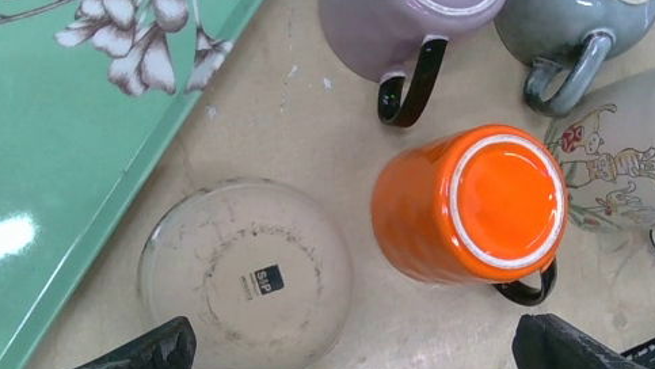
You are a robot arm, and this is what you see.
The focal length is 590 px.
### Measured only along the gripper's pointing direction, how far away from the fingertips is the orange mug @ (471, 204) in cm?
12.5 cm

### you're the gripper. is the beige mug @ (243, 270) less than 6.8 cm from your fingertips?
No

### Give me the depth of the handle @ (399, 114). I need it in cm.
33.2 cm

### Looking down from my wrist, is the orange mug @ (471, 204) off to my left?
No

### Estimate how far the handle @ (399, 114) sits to the left or right of the gripper tips. I need it in cm.
Right: 0.9 cm

